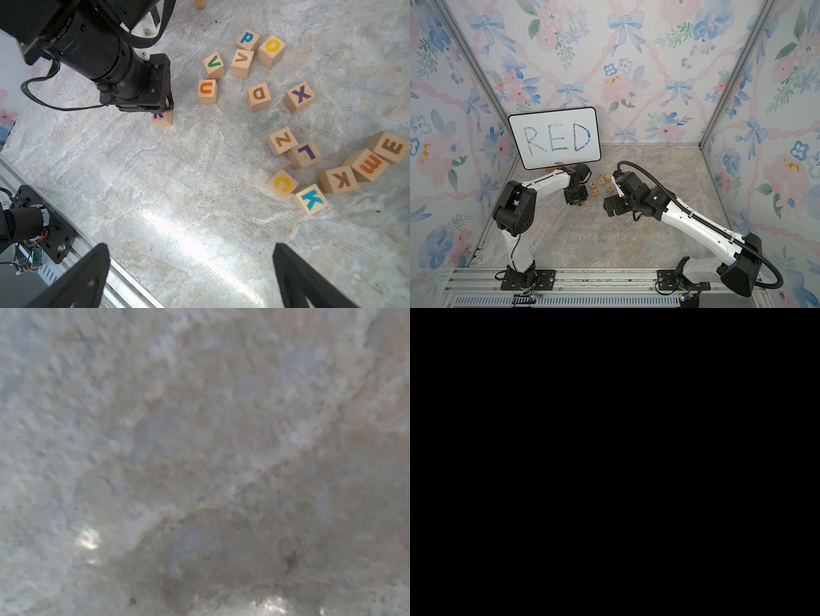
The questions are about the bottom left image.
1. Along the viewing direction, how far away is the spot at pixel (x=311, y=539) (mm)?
I'd say 86 mm.
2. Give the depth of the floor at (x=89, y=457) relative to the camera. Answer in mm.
Around 88 mm.
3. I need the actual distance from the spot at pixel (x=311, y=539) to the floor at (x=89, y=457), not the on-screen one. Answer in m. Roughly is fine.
I get 0.06 m.
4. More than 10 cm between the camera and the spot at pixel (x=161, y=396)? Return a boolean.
False
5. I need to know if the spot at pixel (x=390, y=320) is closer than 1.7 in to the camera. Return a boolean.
False
